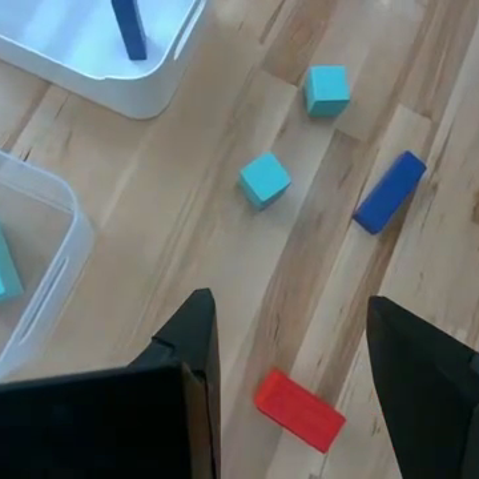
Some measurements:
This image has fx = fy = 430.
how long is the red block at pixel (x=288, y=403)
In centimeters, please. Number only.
6.5
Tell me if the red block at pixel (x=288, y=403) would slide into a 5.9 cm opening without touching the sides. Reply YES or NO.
YES
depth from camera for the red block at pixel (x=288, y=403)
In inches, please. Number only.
12.3
